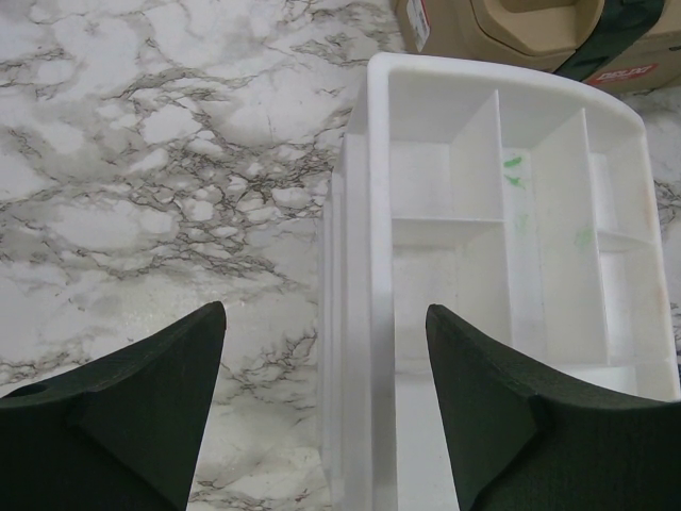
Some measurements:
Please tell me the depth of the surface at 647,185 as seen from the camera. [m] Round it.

0.23 m

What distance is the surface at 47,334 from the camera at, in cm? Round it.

38 cm

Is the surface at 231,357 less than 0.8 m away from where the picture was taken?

yes

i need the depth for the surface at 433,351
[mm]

138 mm

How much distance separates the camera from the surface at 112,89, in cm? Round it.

42 cm

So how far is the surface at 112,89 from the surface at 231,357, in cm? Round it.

30 cm

